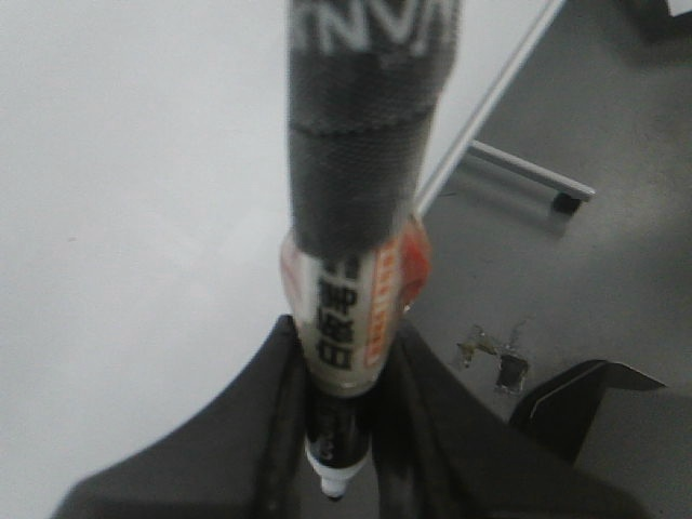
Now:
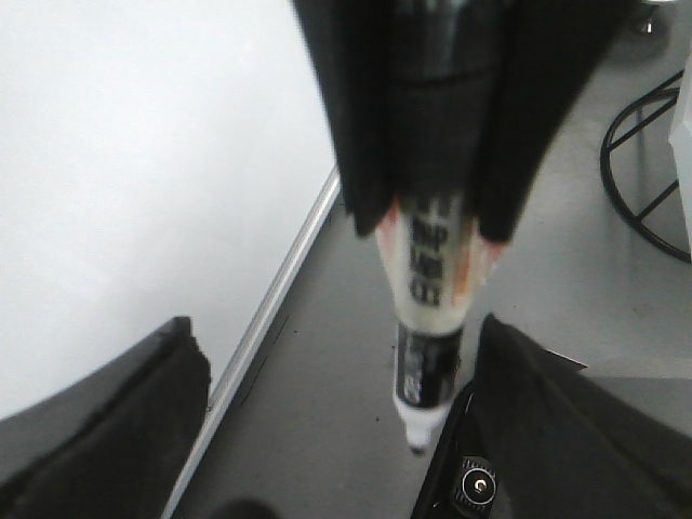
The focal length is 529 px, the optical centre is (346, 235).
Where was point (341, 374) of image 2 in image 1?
hidden
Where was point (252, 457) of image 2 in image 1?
hidden
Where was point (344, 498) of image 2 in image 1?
hidden
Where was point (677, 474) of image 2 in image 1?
on the gripper
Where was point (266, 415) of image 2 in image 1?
hidden
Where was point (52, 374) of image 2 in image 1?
[180, 325]
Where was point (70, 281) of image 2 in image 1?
[204, 241]
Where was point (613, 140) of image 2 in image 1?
out of view
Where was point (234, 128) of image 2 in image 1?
hidden
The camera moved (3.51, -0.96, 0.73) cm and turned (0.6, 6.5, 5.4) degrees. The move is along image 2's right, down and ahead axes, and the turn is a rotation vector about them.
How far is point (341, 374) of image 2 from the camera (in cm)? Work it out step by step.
Same point in image 1: hidden, so can't triangulate
Depth by eye ~ 101.1 cm
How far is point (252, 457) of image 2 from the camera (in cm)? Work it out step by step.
Same point in image 1: hidden, so can't triangulate
Depth by eye ~ 95.0 cm
